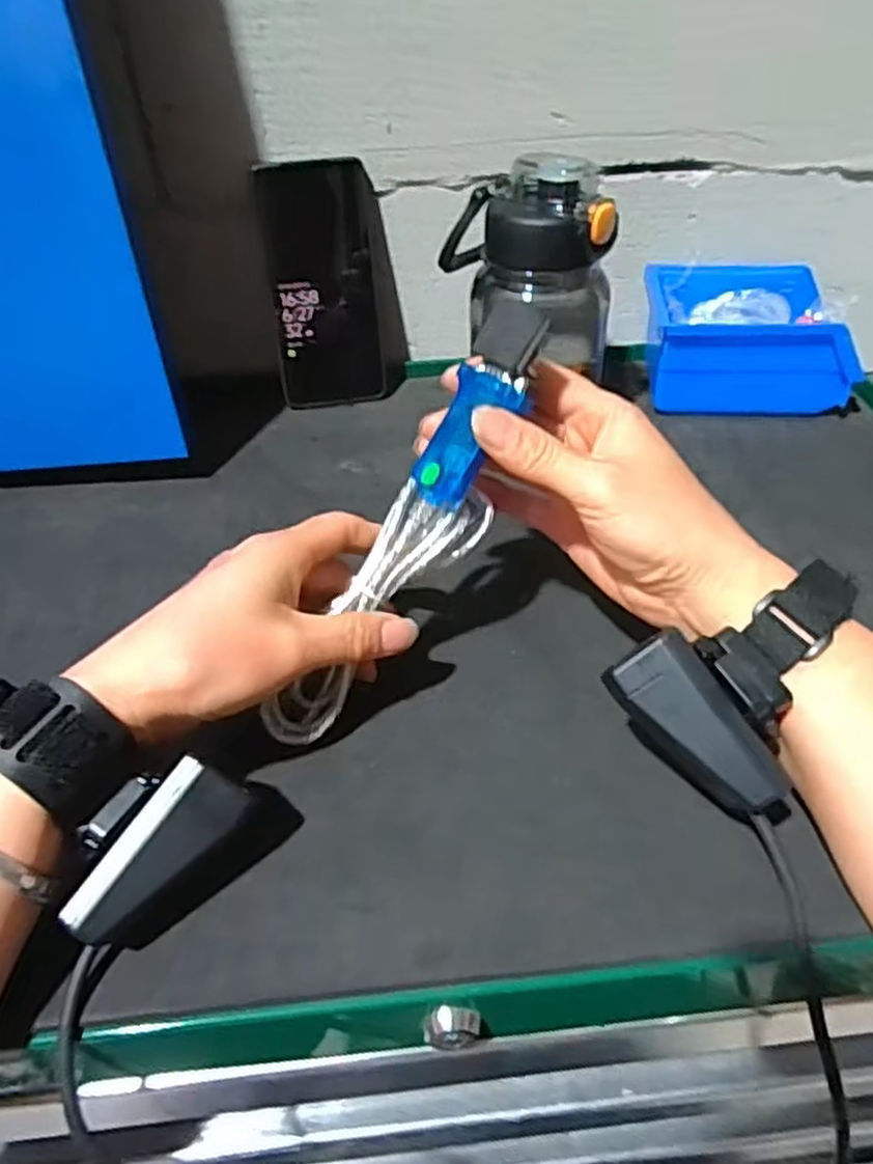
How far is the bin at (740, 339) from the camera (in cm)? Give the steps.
Endpoints: (645, 346), (855, 346)
True size ≈ 15.2 cm
Apparent size = 855 - 645 = 210 px
Focal length ≈ 790 px
Depth = focal length * true size / apparent size = 790 * 15.2 / 210 = 57.2 cm
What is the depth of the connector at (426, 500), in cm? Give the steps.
Endpoints: (547, 318), (300, 747)
True size ≈ 21.6 cm
Apparent size = sqrt((547 - 300)^2 + (747 - 318)^2) = 495 px
Depth = focal length * true size / apparent size = 790 * 21.6 / 495 = 34.5 cm
